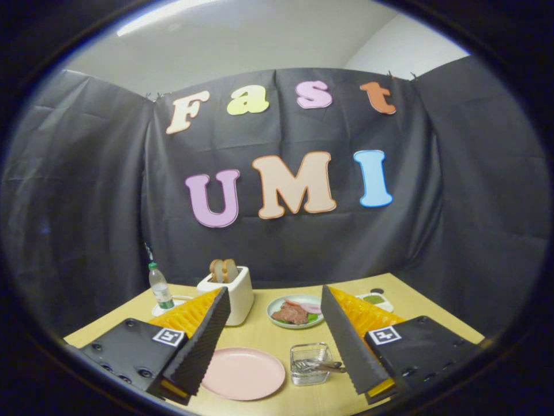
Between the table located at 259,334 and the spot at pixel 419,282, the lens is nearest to the table located at 259,334.
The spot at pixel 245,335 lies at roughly 42.4 cm from the camera.
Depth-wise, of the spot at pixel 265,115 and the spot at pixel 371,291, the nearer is the spot at pixel 371,291.
